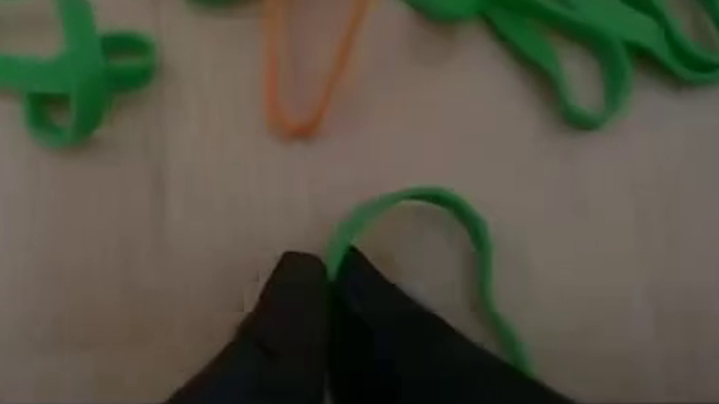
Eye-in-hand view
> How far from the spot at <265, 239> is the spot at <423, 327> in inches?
1.4 in.
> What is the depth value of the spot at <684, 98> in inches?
4.4 in.
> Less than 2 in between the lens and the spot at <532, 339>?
No.
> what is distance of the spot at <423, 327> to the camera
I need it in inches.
3.1 in.
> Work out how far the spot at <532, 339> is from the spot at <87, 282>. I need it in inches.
3.0 in.
